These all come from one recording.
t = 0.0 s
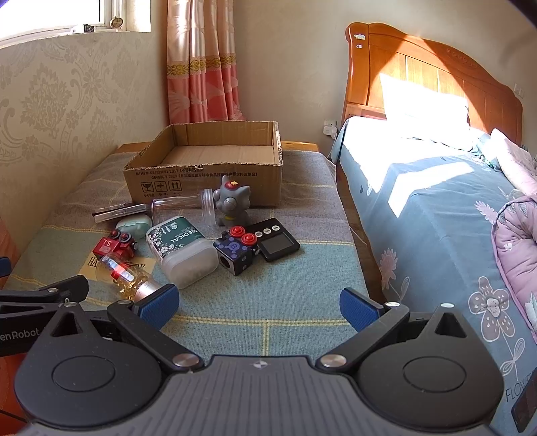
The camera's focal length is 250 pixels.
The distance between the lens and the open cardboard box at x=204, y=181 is 37 centimetres.
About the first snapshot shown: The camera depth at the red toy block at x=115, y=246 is 30 centimetres.
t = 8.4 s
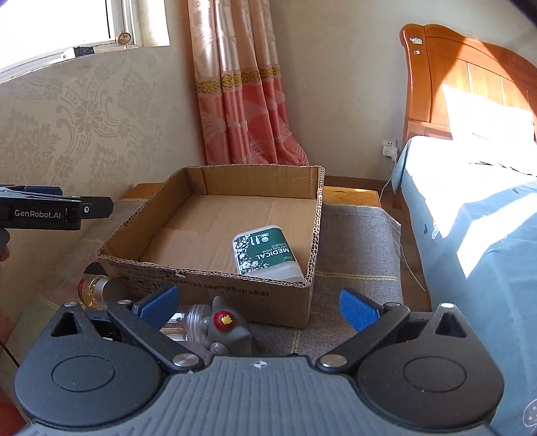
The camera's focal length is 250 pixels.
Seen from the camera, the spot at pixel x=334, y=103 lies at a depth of 123 centimetres.
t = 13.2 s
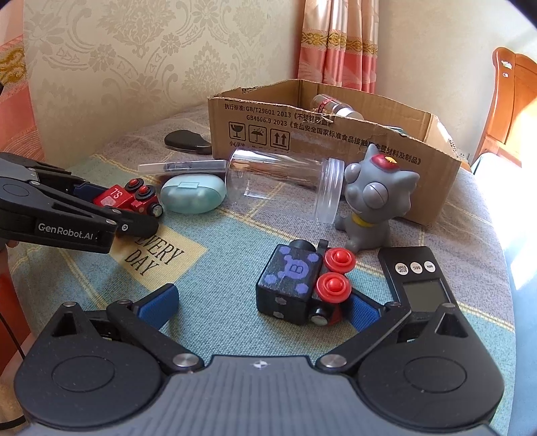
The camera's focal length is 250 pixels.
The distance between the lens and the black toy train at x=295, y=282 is 13 centimetres.
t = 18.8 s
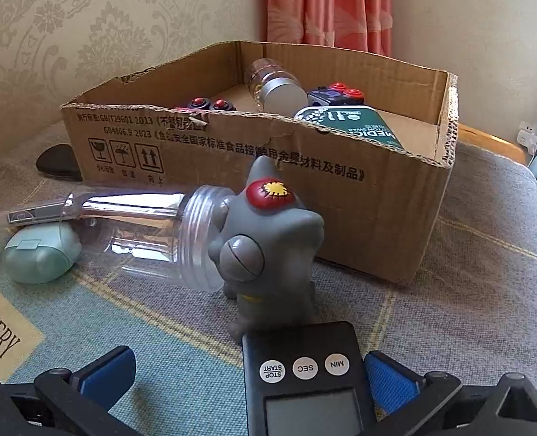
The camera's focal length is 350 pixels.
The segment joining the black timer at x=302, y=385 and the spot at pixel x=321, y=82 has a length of 34 centimetres.
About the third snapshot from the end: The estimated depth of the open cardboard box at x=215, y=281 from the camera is 23 centimetres.
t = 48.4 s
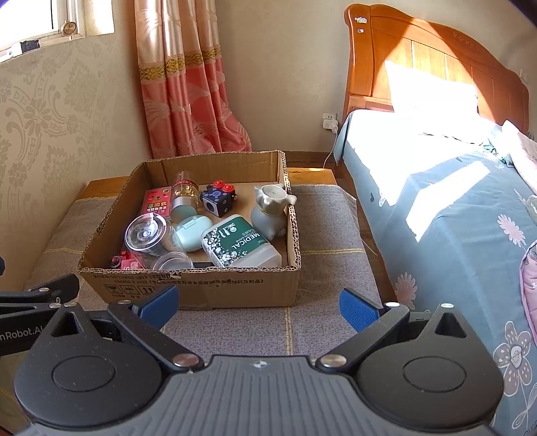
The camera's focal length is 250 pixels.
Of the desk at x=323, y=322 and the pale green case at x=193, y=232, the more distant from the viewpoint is the pale green case.
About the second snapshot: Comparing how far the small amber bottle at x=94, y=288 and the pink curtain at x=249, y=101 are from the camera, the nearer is the small amber bottle.
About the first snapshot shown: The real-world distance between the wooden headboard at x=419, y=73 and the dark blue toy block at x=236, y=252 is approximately 166 centimetres.
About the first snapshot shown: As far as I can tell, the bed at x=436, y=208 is 62 centimetres from the camera.
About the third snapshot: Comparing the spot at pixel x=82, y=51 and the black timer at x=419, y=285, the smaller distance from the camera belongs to the black timer at x=419, y=285.
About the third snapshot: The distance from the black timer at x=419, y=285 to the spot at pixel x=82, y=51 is 48 centimetres.
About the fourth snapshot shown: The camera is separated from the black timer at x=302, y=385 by 12 centimetres.
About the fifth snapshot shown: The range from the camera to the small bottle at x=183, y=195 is 36 centimetres.
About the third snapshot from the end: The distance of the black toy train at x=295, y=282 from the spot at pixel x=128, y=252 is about 13 centimetres.
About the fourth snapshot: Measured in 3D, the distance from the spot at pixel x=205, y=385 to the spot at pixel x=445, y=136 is 17 centimetres.
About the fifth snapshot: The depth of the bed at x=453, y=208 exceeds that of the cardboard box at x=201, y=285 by 33 centimetres.
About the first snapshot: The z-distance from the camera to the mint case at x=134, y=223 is 34 centimetres.
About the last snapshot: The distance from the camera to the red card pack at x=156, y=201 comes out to 40 centimetres.
